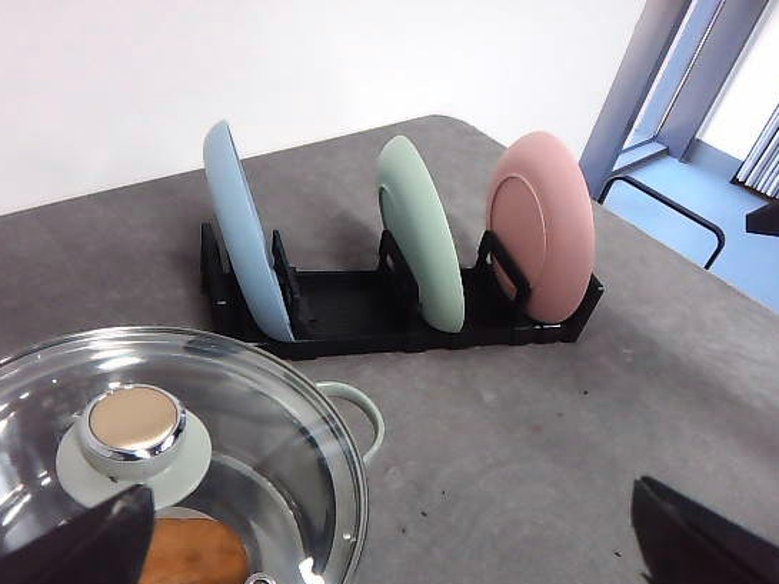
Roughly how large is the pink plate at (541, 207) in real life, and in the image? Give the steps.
Real span ≈ 17.3 cm
Opposite edges: (510, 147), (581, 300)
Apparent span = √((581 − 510)² + (300 − 147)²) = 169 px
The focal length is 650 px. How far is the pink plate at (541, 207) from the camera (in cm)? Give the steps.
Distance from the camera = focal length × real span ÷ apparent span = 650 × 17.3 ÷ 169 = 66.5 cm
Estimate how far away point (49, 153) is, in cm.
70.1
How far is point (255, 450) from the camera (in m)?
0.463
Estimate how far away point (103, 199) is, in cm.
75.9
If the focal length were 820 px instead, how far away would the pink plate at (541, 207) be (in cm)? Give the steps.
Distance from the camera = focal length × real span ÷ apparent span = 820 × 17.3 ÷ 169 = 83.9 cm
